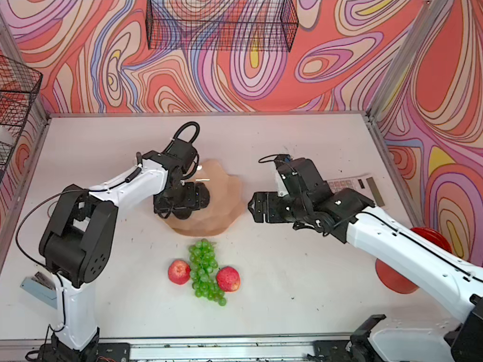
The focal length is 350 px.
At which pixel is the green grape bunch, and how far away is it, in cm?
(203, 260), 84.5 cm
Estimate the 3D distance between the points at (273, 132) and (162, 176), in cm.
63.5
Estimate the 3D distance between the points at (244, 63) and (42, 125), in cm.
75.7
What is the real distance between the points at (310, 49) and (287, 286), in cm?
71.0
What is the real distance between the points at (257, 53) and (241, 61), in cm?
5.5
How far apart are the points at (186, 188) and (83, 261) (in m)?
0.402
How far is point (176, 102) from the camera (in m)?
1.247
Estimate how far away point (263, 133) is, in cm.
120.0
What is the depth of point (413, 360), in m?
0.574
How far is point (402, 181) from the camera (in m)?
1.123
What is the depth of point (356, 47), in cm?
107.9
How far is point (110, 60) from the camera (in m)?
1.109
